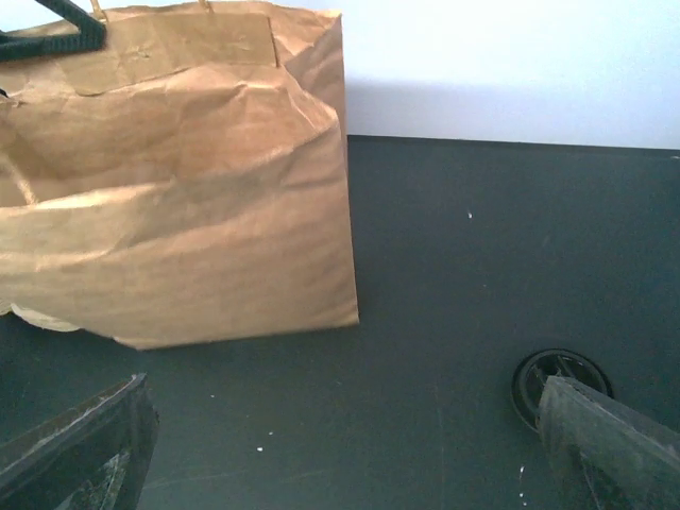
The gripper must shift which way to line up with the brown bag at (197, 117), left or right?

Left.

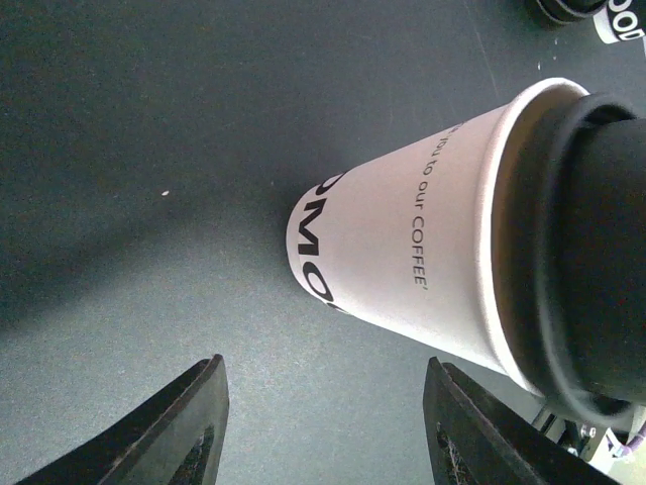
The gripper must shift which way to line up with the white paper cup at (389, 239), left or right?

Right.

